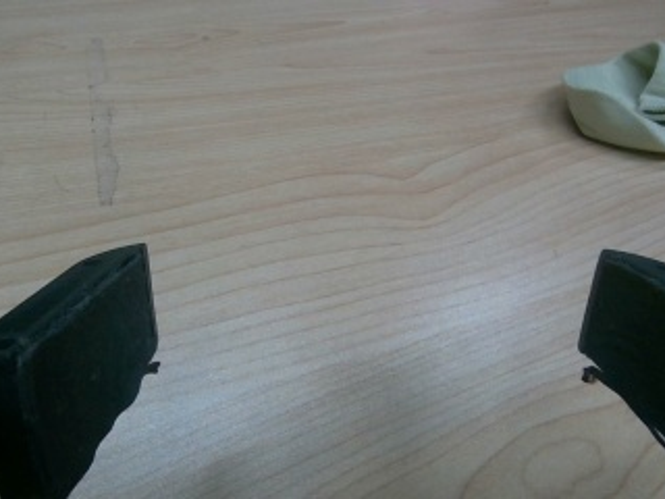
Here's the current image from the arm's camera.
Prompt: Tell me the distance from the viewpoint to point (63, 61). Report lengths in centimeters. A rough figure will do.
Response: Around 26 cm.

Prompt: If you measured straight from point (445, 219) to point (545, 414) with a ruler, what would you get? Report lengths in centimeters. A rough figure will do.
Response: I get 8 cm.

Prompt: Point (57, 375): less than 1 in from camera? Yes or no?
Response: no

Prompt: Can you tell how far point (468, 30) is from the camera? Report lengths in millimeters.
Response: I'd say 320 mm.

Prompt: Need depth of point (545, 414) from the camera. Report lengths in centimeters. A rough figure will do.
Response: About 13 cm from the camera.

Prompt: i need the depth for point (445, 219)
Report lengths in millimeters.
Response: Estimated at 183 mm.

